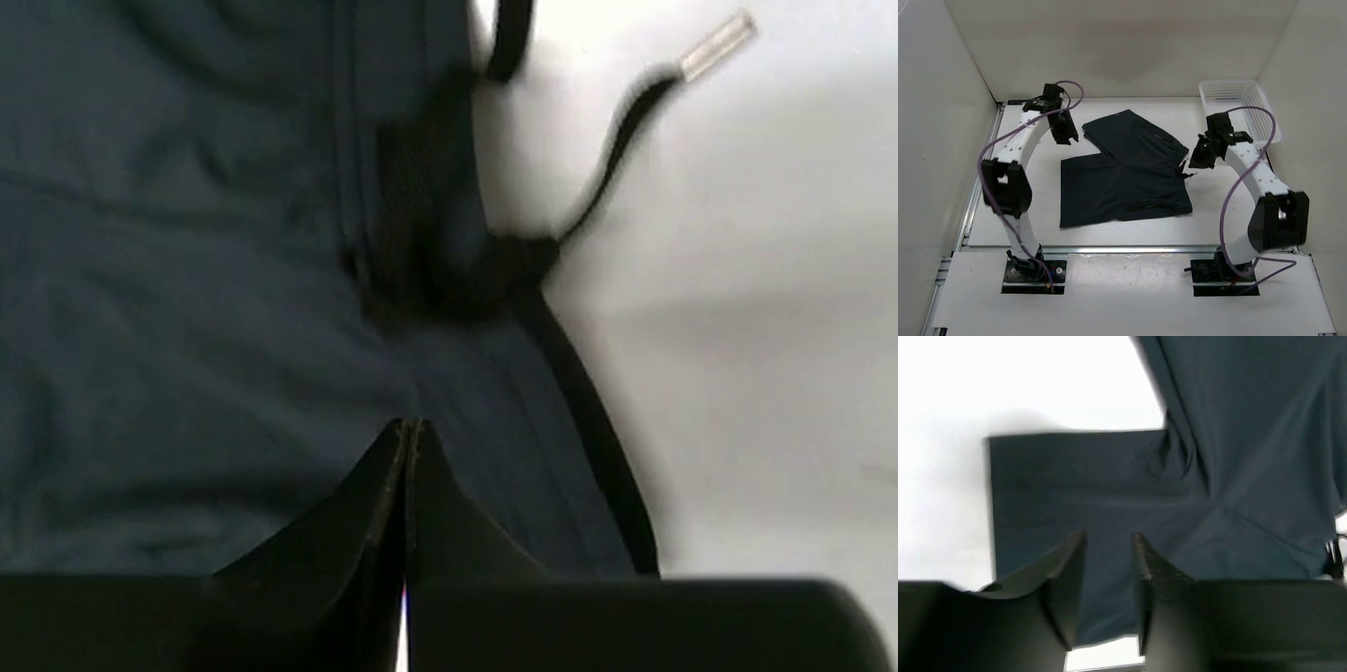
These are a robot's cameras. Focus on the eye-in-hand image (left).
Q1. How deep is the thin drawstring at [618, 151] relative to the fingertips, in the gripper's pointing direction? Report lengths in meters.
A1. 0.104 meters

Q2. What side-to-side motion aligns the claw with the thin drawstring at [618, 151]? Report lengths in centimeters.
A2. right by 5.5 centimeters

